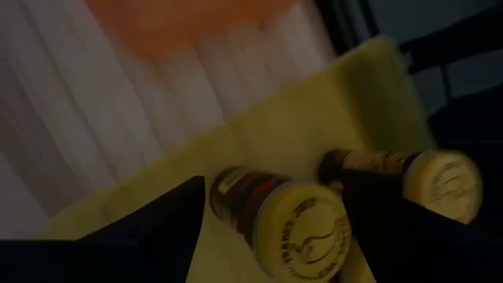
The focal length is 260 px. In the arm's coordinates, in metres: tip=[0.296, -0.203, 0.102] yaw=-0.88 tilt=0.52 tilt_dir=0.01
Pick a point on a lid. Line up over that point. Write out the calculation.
Lid: pixel (442, 187)
Where the gripper would land: (245, 176)
Offset right in the picture ≈ 0.115 m
Offset up in the picture ≈ -0.007 m
Picture right, in the arm's axes = (cos(yaw), sin(yaw)) = (cos(-0.88), sin(-0.88)) = (0.637, -0.771)
Picture up, in the arm's axes = (-sin(yaw), cos(yaw)) = (0.771, 0.637)
Move = offset right × picture right + offset up × picture up = 0.115 × (0.637, -0.771) + (-0.007) × (0.771, 0.637) = (0.068, -0.093) m
Target = tip + move = (0.296, -0.203) + (0.068, -0.093) = (0.364, -0.296) m
Length of the move = √(0.068² + (-0.093)²) = 0.115 m
Lined up to begin with (within 0.02 m)? 0.115 ≥ 0.02, so no
